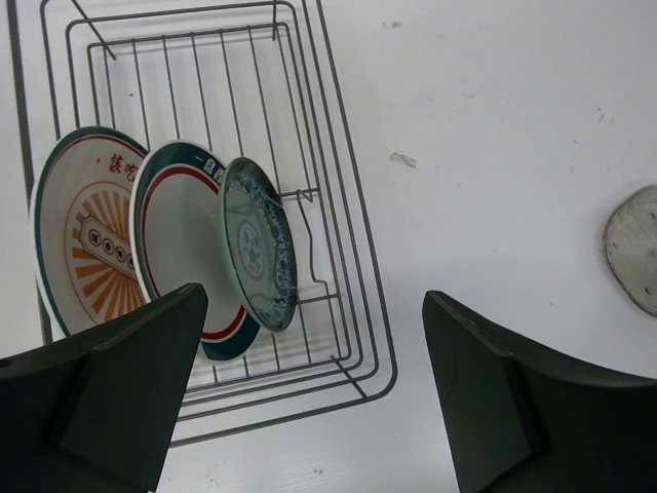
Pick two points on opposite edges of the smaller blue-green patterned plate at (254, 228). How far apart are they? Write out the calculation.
Real size ≈ 14.4 cm
Edge pixels: (239, 158), (273, 330)
Apparent size = √((273 − 239)² + (330 − 158)²) = 175 px
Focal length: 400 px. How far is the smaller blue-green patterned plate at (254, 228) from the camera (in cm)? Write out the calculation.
Depth = focal length × real size / apparent size = 400 × 14.4 / 175 = 32.9 cm
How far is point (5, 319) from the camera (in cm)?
38.8
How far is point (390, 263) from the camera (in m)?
0.435
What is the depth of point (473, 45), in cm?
48.3
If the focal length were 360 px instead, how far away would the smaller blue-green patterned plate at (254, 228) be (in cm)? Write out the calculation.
Depth = focal length × real size / apparent size = 360 × 14.4 / 175 = 29.6 cm
